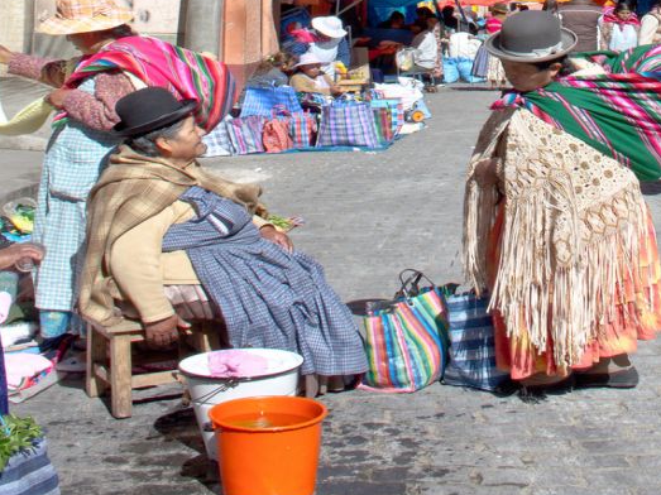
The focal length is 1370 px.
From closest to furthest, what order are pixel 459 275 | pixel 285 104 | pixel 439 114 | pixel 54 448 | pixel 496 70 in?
pixel 54 448 → pixel 459 275 → pixel 285 104 → pixel 439 114 → pixel 496 70

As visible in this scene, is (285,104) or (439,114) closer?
(285,104)

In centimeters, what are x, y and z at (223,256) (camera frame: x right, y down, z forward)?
(-43, 4, 547)

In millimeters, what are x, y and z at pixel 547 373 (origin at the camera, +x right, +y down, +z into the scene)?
(883, 511, 5525)

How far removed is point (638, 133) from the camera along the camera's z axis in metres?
5.53

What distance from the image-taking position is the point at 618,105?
5.49 m

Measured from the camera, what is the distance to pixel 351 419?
550 centimetres

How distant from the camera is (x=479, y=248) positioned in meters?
5.62

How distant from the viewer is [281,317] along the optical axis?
5501mm

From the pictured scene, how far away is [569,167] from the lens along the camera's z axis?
5.37m

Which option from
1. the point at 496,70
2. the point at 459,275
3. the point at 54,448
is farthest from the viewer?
the point at 496,70

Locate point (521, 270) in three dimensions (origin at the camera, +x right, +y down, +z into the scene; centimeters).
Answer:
(75, 9, 535)

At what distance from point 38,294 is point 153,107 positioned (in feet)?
4.81

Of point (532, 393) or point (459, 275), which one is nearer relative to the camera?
point (532, 393)

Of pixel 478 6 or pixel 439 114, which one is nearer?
pixel 439 114

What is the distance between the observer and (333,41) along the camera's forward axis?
17.9 meters

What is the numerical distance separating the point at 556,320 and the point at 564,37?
3.83 feet

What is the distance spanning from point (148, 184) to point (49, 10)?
1132 centimetres

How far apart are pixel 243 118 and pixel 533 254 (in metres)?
9.41

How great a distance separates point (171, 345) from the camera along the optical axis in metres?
6.02

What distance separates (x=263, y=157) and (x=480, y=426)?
888cm

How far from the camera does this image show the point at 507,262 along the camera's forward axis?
538 cm

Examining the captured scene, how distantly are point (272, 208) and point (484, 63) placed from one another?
1496 cm
